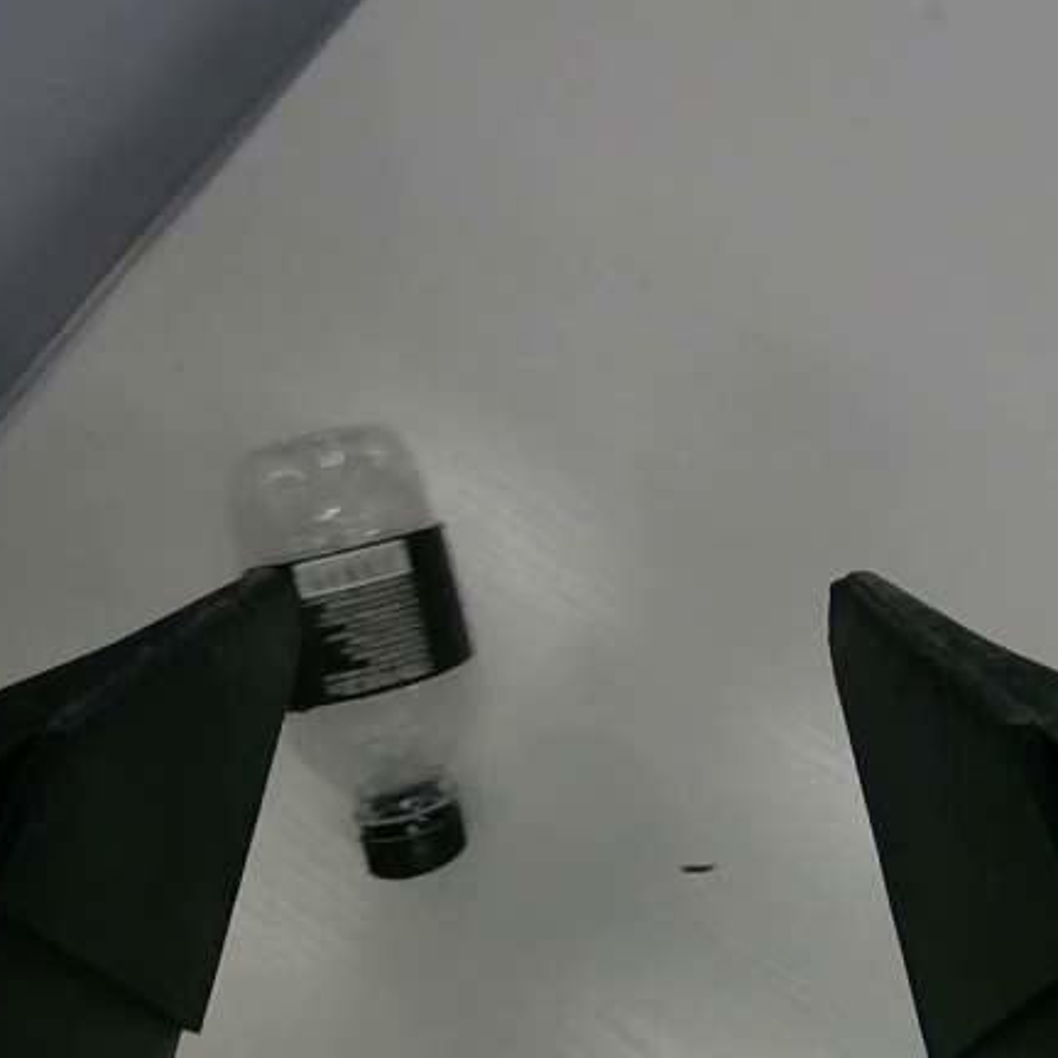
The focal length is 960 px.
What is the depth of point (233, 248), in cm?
33.5
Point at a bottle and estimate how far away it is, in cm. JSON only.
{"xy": [331, 505], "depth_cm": 27.4}
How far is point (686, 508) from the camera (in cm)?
34.0
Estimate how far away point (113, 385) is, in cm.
32.2
